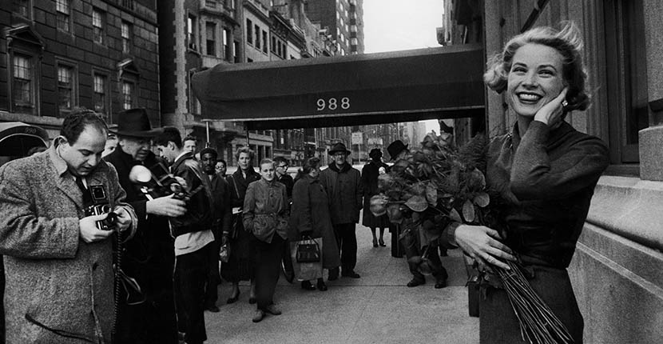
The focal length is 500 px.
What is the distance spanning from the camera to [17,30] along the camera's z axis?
17.9 metres

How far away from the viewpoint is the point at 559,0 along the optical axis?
4.64 metres

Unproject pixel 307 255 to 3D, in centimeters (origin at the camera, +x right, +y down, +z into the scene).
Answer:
(-37, 126, 752)

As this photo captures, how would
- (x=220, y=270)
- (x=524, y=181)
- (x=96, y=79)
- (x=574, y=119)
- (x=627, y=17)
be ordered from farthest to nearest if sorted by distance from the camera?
1. (x=96, y=79)
2. (x=220, y=270)
3. (x=574, y=119)
4. (x=627, y=17)
5. (x=524, y=181)

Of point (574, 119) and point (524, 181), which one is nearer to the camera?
point (524, 181)

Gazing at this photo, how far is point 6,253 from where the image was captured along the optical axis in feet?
8.75

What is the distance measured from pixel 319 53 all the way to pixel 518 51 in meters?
71.3

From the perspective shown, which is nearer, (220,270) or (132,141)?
(132,141)

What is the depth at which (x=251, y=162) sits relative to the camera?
8.33 metres

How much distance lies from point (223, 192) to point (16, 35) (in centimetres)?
1540

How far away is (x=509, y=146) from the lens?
206 centimetres

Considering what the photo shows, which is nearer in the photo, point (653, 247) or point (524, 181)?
point (524, 181)

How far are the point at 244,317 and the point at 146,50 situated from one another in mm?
24992

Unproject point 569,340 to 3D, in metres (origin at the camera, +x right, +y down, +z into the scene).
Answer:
(0.86, 0.61, 1.82)

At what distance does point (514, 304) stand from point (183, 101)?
3187cm

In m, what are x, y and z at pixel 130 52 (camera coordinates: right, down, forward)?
(-10.68, -6.35, 26.56)

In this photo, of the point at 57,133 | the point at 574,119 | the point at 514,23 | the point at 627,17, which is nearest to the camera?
the point at 627,17

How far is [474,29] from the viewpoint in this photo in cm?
1134

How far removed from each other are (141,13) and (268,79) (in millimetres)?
23812

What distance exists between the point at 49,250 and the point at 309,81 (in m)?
4.70

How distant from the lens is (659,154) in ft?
8.67

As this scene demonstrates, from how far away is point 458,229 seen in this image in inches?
75.1

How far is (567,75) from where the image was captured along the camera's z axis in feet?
6.40
